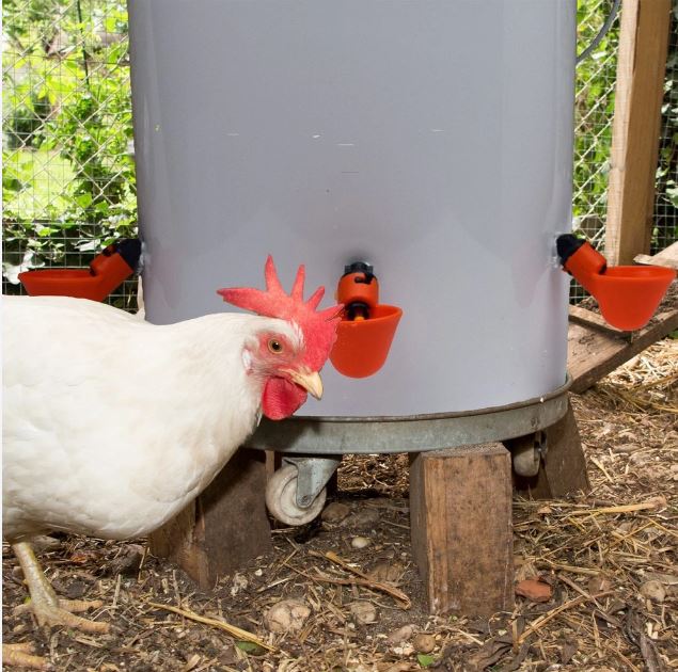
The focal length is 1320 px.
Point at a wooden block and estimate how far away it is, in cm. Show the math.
Location: (463, 529)
Opposite edges: (457, 448), (470, 614)
Span in pixels = sqrt((470 - 457)^2 + (614 - 448)^2) = 167 px
Actual span ≈ 14.5 cm
Depth = focal length * actual span / span in pixels = 1320 * 14.5 / 167 = 114.6 cm
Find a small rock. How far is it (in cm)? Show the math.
Location: (286, 616)
Opposite edges: (264, 623), (310, 609)
Span in pixels = sqrt((310 - 264)^2 + (623 - 609)^2) = 48 px
Actual span ≈ 4.2 cm
Depth = focal length * actual span / span in pixels = 1320 * 4.2 / 48 = 115.5 cm
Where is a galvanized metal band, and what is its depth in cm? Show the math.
Location: (410, 429)
Opposite edges: (247, 445), (564, 413)
Span in pixels = sqrt((564 - 247)^2 + (445 - 413)^2) = 319 px
Actual span ≈ 27.5 cm
Depth = focal length * actual span / span in pixels = 1320 * 27.5 / 319 = 113.8 cm
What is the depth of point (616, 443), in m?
1.569
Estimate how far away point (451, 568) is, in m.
1.148
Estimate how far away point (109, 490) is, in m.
1.006
